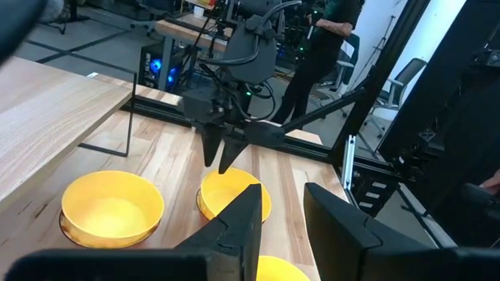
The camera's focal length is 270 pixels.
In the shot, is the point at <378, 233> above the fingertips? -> no
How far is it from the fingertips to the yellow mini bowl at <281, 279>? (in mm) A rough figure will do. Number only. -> 284
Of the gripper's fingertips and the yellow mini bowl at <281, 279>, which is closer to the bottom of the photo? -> the yellow mini bowl at <281, 279>
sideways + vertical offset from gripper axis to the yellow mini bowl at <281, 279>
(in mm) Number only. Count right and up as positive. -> 17, -224
